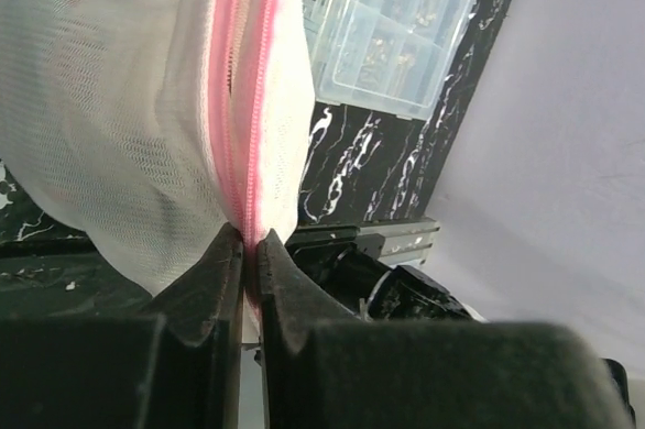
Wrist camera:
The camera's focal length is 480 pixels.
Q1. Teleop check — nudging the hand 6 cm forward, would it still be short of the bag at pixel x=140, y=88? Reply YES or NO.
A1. NO.

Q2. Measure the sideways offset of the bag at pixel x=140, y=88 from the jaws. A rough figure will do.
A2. Left by 0.03 m.

